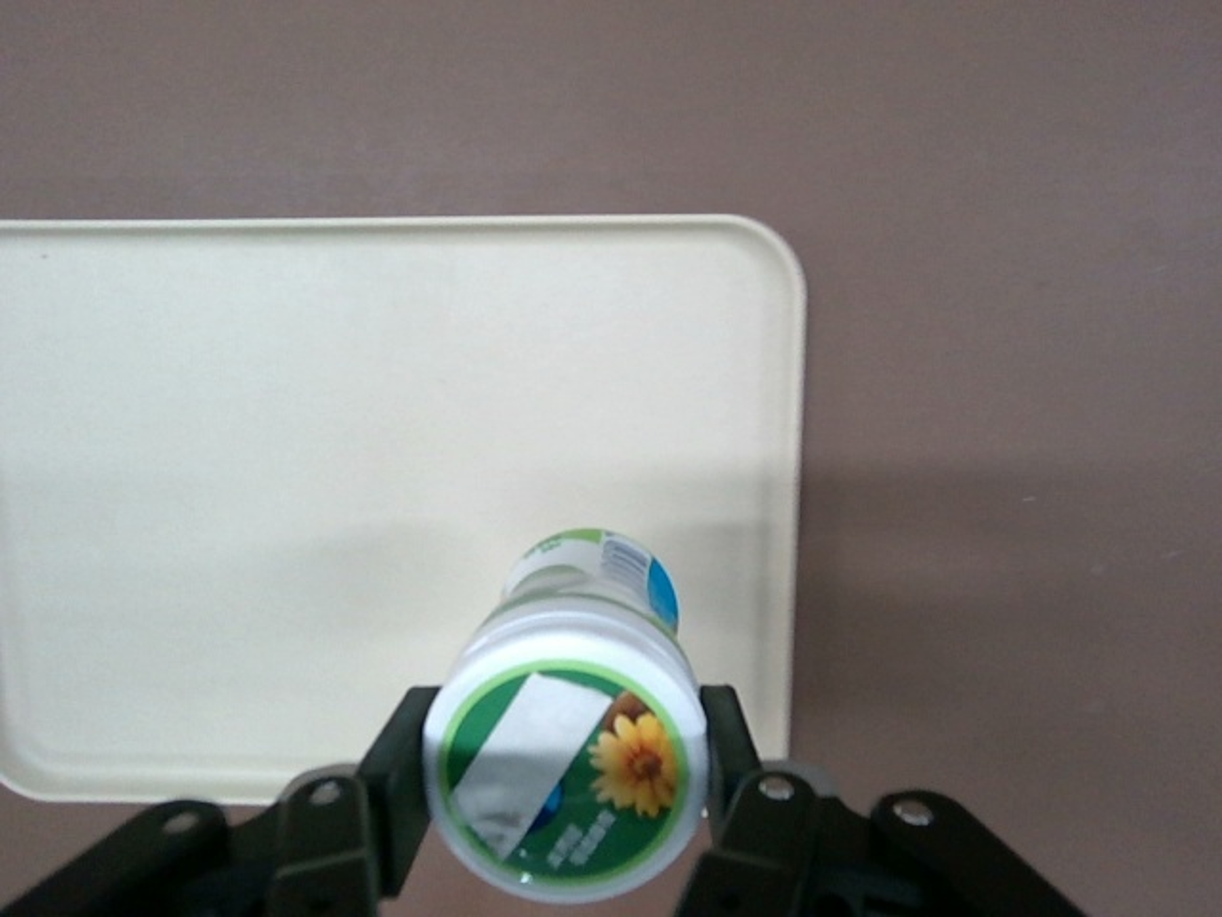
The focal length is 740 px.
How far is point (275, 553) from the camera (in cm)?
33.9
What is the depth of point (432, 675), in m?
0.345
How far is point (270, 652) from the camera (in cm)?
34.6
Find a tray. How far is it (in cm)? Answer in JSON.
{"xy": [291, 438], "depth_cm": 33.0}
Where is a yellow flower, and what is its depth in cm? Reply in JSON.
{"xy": [634, 755], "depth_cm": 13.6}
